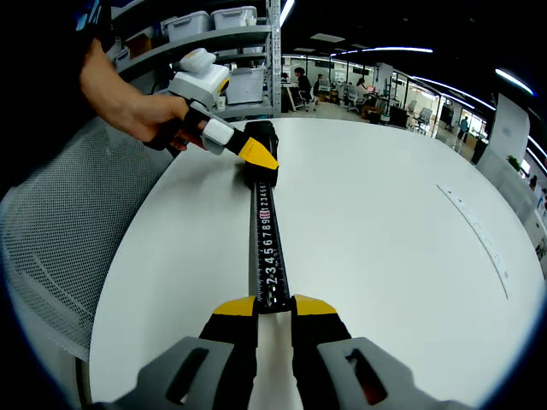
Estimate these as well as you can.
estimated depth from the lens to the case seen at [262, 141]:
22.9cm
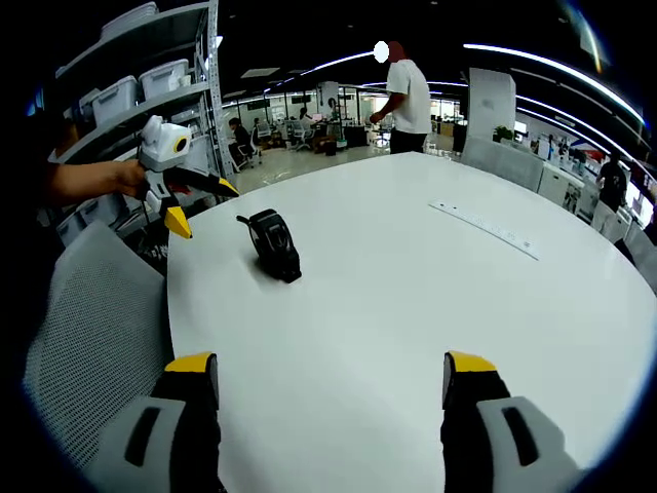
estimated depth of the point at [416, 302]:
25.8cm
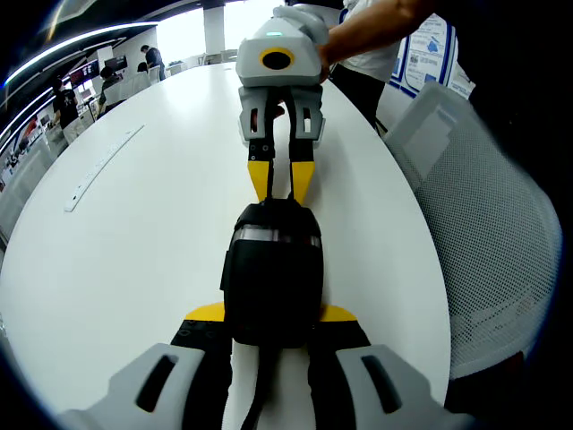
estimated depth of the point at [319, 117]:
16.0cm
